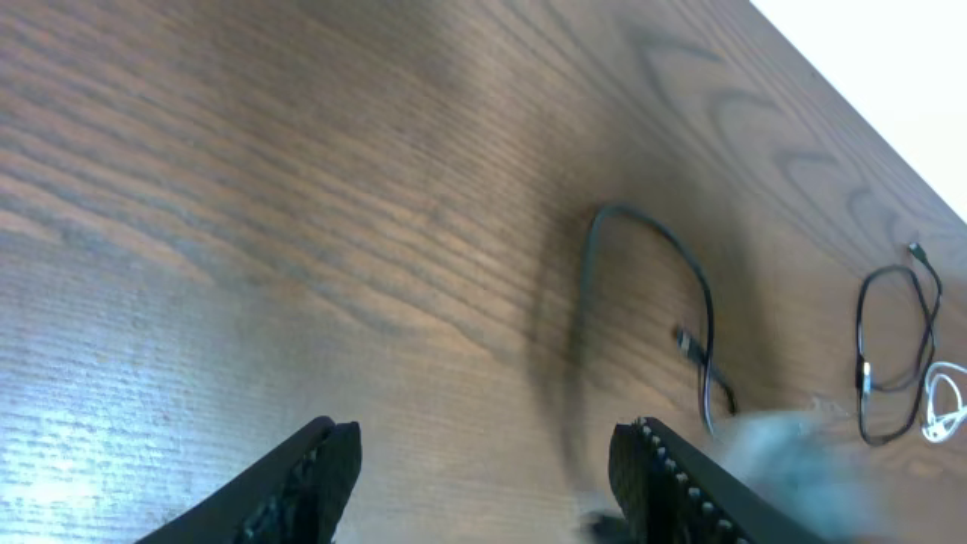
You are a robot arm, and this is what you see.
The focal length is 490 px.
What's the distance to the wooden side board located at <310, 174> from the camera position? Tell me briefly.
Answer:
Roughly 9.8in from the viewpoint.
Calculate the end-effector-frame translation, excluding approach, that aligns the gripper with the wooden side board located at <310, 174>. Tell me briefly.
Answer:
3.5in left and 0.3in up, roughly.
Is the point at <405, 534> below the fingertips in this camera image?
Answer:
Yes.
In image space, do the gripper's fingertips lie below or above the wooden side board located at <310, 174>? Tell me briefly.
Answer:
In the picture, the gripper's fingertips are below the wooden side board located at <310, 174>.
